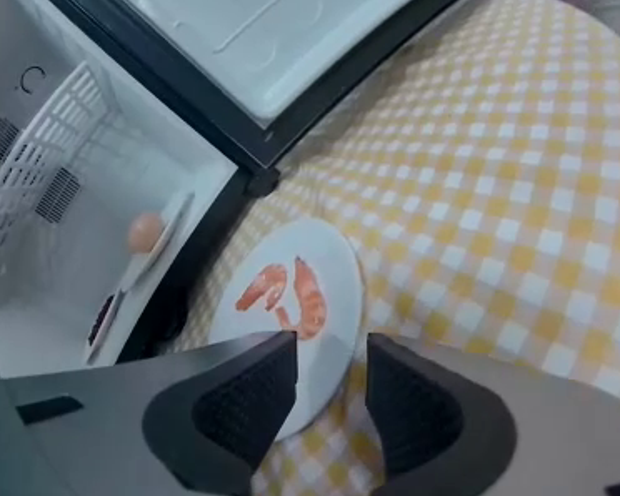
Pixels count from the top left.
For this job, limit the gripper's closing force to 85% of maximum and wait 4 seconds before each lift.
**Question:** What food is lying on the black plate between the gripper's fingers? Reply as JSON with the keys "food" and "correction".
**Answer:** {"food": "shrimp", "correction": "The plate is white, not black."}

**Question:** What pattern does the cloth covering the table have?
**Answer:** Yellow and white checks

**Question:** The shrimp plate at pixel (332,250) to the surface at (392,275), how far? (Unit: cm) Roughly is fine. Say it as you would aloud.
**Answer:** five centimetres

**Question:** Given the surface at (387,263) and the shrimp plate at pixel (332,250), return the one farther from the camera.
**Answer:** the shrimp plate at pixel (332,250)

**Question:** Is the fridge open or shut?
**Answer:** Open

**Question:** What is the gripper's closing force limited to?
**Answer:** 85% of maximum

